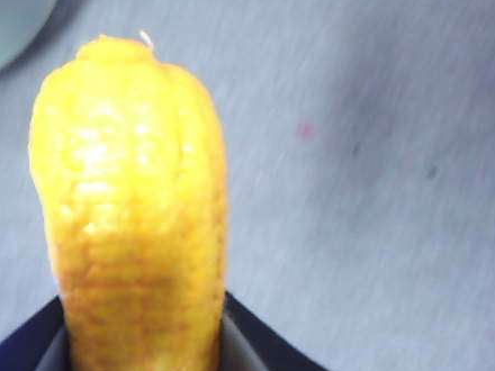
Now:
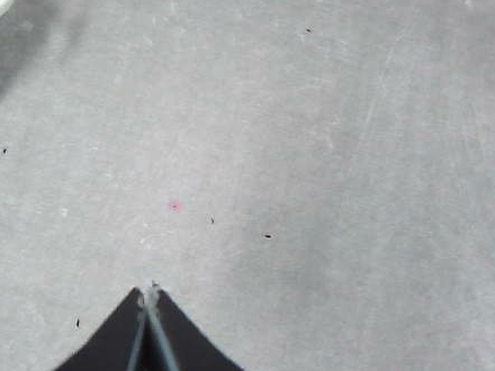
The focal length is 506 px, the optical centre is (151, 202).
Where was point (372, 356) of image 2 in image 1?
out of view
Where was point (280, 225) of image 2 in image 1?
[453, 156]
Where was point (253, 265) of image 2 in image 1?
[406, 210]
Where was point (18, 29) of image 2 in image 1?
out of view
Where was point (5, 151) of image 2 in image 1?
hidden
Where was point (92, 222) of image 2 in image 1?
hidden
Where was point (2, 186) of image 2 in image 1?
hidden
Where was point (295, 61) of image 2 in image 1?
out of view
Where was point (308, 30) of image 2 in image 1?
out of view
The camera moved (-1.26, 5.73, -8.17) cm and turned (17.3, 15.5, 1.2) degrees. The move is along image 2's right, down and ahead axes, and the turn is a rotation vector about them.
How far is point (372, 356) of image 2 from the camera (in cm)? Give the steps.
Same point in image 1: out of view, so can't triangulate
Estimated depth ≈ 44.4 cm
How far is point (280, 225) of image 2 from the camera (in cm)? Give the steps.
Same point in image 1: (453, 156)
Lens distortion: small
Corrected for the turn = (453, 156) rotated by (-17.3, -15.5, -1.2) degrees = (293, 304)
Parallax in y = 304 - 225 = 79 px
Pixels from centre = 304 - 202 = 102 px
Depth = (focal length * move down - pixels from centre * move ahead) / parallax = (506 * 5.73 - 102 * (-8.17)) / 79 = (2899.38 - (-833.34)) / 79 = 3732.72 / 79 = 47.2 cm
